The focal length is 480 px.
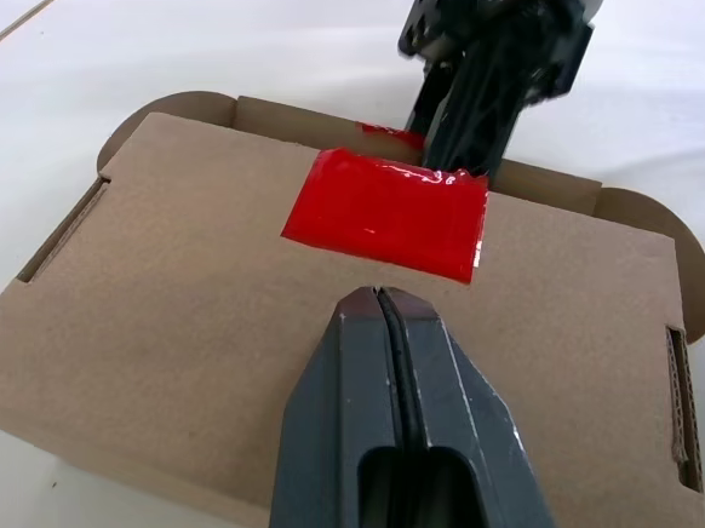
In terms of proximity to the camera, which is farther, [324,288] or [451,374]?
[324,288]

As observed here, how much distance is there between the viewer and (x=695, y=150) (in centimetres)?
22.0

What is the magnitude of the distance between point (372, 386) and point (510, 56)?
0.12m

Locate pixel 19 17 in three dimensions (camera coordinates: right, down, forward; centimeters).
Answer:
(-19.7, -14.6, 27.8)

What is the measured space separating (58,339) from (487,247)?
0.09 meters

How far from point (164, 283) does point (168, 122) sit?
2.19 inches

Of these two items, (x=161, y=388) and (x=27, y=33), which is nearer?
(x=161, y=388)

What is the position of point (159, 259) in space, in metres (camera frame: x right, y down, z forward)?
(-0.043, -0.001, 0.106)

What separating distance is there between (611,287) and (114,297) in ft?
0.36

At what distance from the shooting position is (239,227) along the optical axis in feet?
0.37

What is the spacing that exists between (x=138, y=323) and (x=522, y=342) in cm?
7.9

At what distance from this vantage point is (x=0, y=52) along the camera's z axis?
25.6 centimetres

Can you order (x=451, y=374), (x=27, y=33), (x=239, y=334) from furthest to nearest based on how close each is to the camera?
(x=27, y=33) > (x=239, y=334) > (x=451, y=374)

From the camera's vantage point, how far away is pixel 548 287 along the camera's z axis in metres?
0.11

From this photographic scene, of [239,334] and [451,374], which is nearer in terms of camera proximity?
[451,374]

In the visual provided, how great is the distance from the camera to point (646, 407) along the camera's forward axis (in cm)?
9.3

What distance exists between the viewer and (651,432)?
0.09 meters

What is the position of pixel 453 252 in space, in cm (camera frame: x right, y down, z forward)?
(2.3, -0.3, 11.1)

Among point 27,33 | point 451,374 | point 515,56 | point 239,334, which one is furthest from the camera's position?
point 27,33

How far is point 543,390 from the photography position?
9.4cm

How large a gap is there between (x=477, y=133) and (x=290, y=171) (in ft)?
0.21

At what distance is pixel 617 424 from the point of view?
0.297ft

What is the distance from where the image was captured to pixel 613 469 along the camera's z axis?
0.282ft
